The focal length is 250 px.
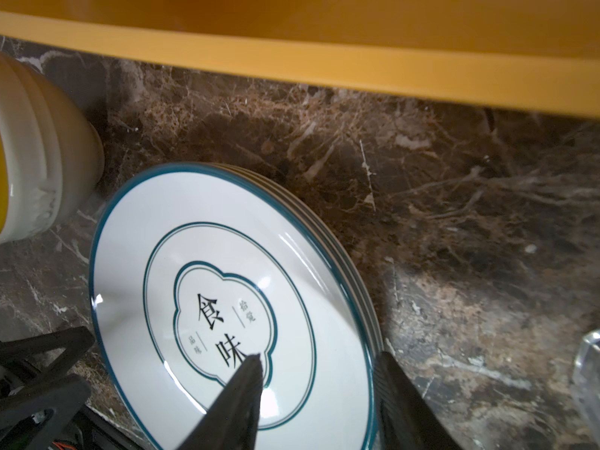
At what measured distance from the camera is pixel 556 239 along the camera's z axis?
0.323 ft

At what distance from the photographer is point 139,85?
0.603 feet

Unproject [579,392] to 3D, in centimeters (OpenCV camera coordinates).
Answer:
(12.6, 7.1, 10.4)

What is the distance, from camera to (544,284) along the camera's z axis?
103 mm

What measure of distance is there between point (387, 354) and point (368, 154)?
0.086 meters

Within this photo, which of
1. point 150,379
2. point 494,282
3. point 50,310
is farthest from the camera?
point 50,310

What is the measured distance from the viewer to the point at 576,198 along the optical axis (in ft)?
0.307

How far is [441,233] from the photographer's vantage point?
0.386 ft

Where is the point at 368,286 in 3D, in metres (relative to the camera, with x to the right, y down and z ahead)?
(0.039, 0.032, 0.138)

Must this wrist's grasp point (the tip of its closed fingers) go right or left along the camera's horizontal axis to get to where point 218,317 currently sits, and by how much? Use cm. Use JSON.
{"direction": "left", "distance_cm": 5.7}

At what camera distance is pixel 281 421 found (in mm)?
159

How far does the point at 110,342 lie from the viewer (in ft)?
0.629

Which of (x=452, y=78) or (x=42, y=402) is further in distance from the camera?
(x=42, y=402)

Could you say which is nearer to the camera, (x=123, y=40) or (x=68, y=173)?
(x=123, y=40)

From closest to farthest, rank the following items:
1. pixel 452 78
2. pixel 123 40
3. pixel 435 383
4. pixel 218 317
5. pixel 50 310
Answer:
pixel 452 78, pixel 123 40, pixel 435 383, pixel 218 317, pixel 50 310

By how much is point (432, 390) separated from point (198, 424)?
0.125 m

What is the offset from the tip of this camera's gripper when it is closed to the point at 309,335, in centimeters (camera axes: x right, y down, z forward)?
(-0.1, 0.6, 4.2)

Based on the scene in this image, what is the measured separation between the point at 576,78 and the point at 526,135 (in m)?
0.074

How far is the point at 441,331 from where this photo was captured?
0.125 m

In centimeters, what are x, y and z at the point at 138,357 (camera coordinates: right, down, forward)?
(-11.5, 9.0, 19.2)

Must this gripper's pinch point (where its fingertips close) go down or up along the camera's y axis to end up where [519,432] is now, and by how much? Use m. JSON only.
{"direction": "down", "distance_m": 0.048}

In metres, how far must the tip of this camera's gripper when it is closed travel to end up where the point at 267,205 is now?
0.064

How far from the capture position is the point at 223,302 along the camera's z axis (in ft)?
0.526

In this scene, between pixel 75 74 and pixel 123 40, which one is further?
pixel 75 74

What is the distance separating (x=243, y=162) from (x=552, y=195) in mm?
155

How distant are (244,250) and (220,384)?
9.7 centimetres

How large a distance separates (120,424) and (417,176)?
0.375m
